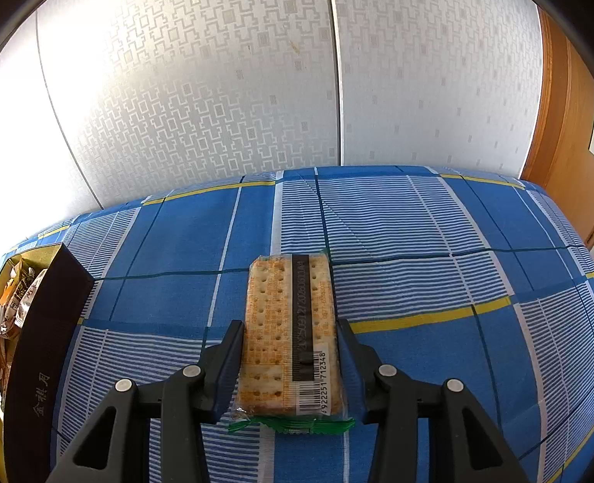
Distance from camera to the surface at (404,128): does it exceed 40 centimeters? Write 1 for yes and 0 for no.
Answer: 0
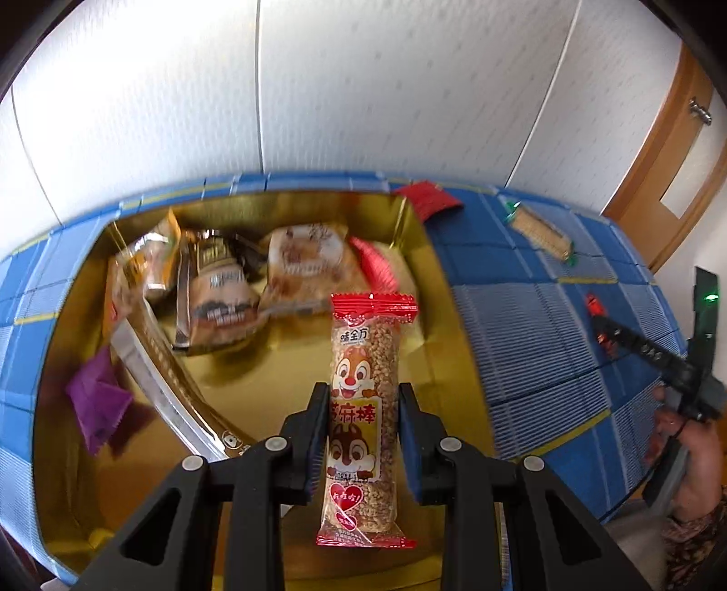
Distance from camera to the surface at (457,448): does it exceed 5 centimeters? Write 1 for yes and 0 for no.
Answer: 1
